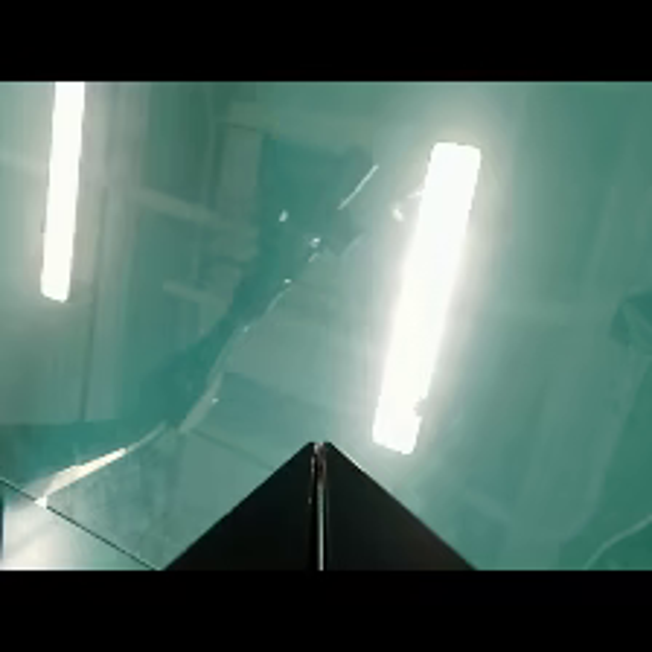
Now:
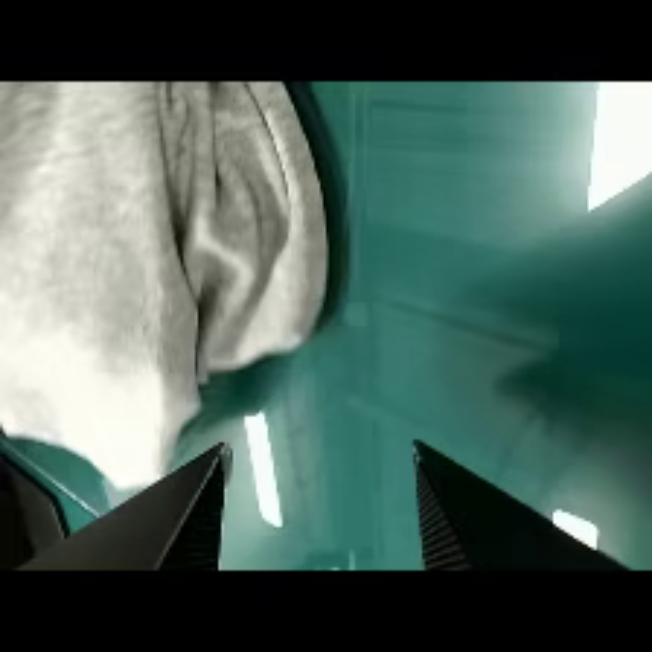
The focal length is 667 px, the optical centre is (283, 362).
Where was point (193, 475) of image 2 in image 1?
on the gripper
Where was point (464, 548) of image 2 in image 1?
on the gripper
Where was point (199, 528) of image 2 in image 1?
on the gripper
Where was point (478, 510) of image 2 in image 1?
on the gripper
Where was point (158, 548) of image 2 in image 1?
on the gripper
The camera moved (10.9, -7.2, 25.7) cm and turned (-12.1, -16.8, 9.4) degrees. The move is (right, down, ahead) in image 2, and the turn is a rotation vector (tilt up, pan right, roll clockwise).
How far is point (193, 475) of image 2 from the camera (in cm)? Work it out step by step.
Match in image 1: it moves with the camera, so can't triangulate
Estimated depth ≈ 14.2 cm
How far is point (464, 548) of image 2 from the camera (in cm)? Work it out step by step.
Match in image 1: it moves with the camera, so can't triangulate
Estimated depth ≈ 13.6 cm
